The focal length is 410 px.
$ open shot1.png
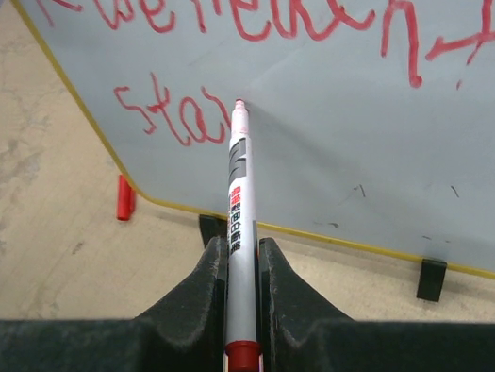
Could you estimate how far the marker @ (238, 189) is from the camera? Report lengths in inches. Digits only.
6.1
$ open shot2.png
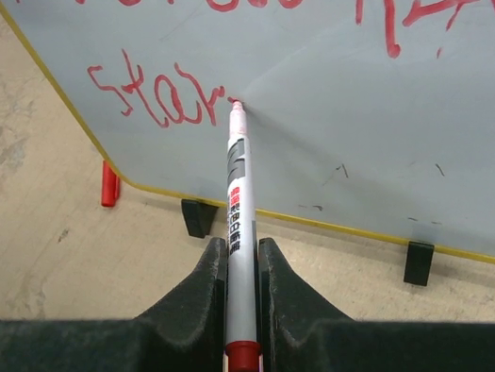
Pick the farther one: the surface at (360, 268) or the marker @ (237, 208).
surface at (360, 268)
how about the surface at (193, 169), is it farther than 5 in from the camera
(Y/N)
Y
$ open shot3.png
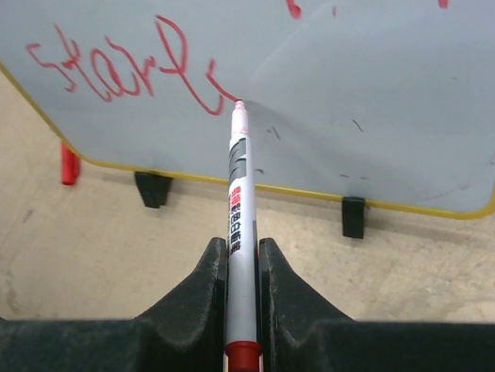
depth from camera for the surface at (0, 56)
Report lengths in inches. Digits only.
10.2
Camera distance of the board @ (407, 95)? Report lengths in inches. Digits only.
6.6
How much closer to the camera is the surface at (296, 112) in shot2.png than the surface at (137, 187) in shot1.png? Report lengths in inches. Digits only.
5.4
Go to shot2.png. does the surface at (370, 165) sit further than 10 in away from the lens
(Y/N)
N
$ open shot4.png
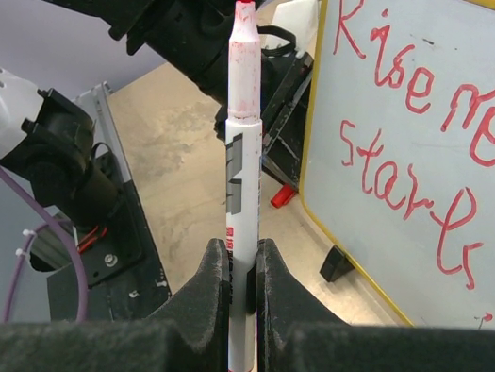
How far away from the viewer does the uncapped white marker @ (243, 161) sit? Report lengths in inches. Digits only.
4.4
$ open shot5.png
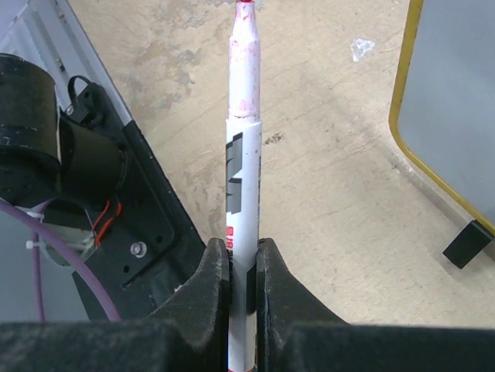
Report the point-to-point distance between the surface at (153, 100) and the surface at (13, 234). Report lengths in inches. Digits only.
8.3
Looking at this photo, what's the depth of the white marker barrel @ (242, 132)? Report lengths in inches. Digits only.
4.3
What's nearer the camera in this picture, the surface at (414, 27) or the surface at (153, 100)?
surface at (414, 27)
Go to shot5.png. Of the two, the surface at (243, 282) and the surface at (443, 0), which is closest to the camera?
surface at (243, 282)
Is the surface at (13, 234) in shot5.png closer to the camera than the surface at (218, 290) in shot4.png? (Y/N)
N
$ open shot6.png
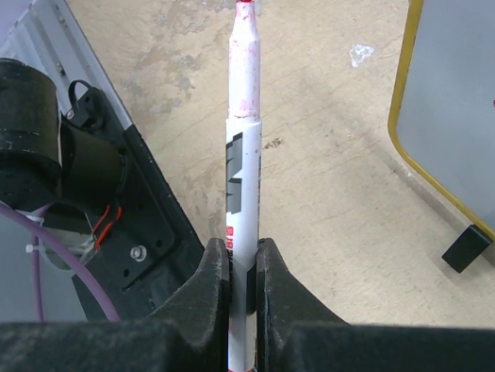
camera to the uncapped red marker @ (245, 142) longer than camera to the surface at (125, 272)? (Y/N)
N
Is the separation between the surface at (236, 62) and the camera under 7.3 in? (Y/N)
Y
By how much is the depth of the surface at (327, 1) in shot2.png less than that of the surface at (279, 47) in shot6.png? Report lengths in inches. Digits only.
7.2
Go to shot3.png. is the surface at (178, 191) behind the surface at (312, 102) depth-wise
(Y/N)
Y
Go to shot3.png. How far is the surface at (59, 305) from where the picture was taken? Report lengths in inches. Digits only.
13.1
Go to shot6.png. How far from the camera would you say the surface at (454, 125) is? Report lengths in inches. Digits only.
7.4
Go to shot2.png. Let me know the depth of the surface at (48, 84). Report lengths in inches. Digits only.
17.6
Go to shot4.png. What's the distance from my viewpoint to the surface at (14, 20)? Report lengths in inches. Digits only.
23.3
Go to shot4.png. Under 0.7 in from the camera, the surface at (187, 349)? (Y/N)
N
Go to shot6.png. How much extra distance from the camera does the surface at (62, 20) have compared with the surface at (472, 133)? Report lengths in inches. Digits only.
11.8
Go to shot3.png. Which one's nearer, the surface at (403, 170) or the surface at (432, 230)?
surface at (403, 170)
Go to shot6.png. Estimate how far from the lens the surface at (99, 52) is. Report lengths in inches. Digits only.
17.2
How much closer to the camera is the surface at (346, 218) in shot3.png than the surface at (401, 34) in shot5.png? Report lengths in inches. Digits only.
1.6
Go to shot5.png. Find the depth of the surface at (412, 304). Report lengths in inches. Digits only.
9.3
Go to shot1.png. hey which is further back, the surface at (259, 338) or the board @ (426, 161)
board @ (426, 161)
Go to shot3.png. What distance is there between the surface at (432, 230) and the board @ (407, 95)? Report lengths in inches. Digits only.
4.2
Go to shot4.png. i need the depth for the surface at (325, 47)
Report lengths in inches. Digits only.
11.4
